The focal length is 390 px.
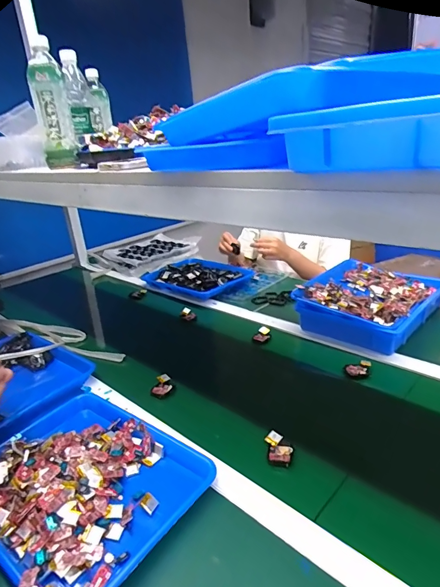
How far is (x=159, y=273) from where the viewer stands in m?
1.283

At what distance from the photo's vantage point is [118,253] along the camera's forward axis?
1459 mm

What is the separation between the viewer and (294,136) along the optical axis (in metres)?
0.294

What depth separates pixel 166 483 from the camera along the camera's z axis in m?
0.533

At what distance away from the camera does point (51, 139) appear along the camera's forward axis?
26.87 inches

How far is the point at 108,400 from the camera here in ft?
2.367

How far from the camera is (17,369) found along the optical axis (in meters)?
0.839

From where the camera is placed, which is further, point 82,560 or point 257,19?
point 257,19

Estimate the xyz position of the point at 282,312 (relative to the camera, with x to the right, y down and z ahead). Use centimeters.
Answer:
(16.6, 5.1, 102.7)

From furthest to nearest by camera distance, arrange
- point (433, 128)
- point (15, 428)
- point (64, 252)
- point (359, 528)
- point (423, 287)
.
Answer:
point (64, 252) → point (423, 287) → point (15, 428) → point (359, 528) → point (433, 128)

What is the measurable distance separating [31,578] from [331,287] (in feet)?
2.454

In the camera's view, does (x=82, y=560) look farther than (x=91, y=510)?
No

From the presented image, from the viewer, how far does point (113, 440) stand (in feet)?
1.969

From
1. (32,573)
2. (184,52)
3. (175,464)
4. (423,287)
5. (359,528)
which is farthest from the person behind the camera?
(184,52)

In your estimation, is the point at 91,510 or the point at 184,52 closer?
the point at 91,510

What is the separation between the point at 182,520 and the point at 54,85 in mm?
697

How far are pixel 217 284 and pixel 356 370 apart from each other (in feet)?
1.667

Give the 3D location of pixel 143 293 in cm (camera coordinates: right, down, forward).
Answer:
(-23.4, 0.1, 117.9)

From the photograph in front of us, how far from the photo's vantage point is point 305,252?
4.310 ft

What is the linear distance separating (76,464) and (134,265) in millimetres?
889

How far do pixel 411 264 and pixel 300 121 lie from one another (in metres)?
2.353

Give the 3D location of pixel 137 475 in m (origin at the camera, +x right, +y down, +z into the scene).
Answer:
(-0.119, 0.261, 0.551)

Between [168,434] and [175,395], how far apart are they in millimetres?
128
